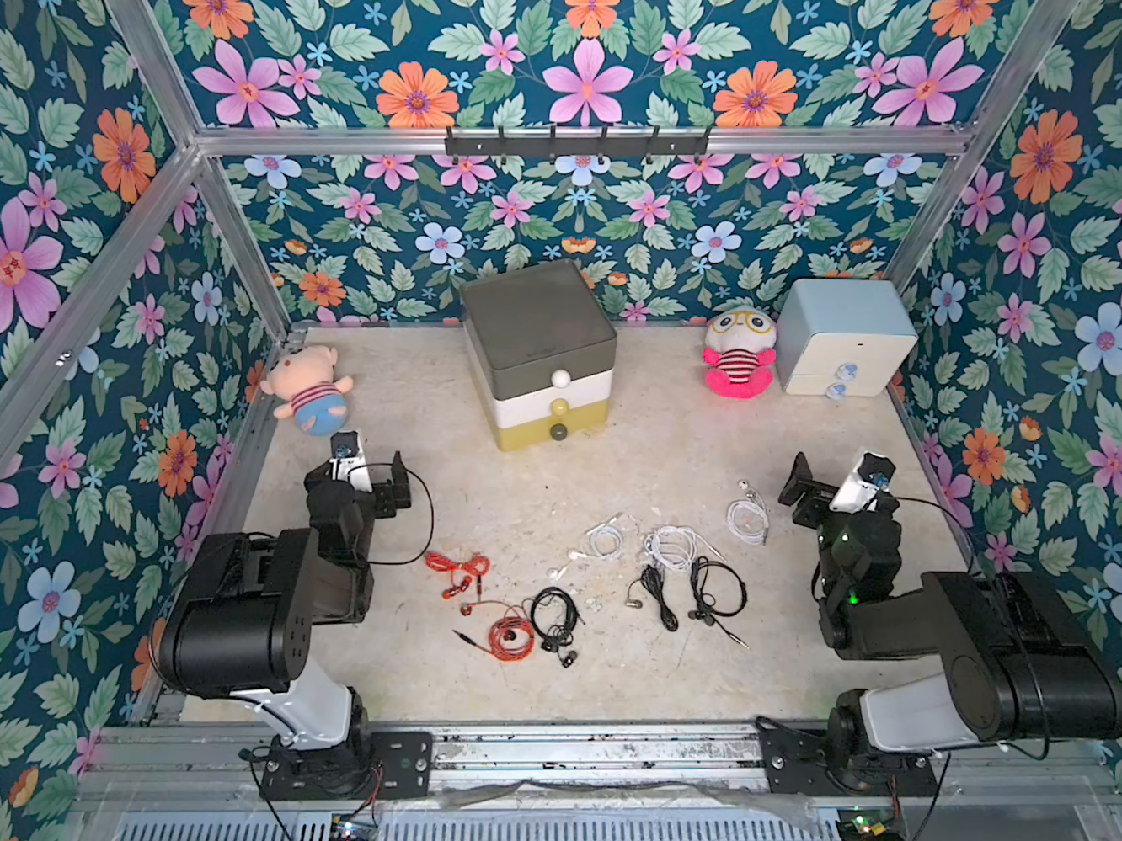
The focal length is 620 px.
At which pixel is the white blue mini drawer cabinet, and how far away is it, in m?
(820, 339), 1.005 m
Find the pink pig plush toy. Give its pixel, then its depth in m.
(302, 375), 1.059 m
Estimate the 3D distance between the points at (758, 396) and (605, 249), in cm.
38.2
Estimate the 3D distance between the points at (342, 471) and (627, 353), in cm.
60.4
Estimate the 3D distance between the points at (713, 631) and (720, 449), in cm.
30.6
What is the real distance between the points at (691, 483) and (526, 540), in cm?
28.6
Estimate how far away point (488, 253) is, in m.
1.127
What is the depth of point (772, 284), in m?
1.199
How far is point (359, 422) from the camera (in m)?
1.093
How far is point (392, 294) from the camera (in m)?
1.208
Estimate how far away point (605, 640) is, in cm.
84.9
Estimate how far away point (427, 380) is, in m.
1.147
